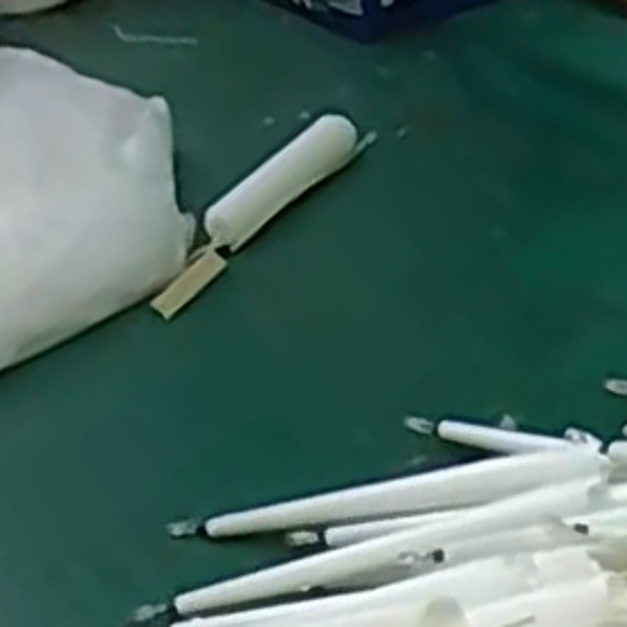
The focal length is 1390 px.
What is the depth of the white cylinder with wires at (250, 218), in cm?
54.8
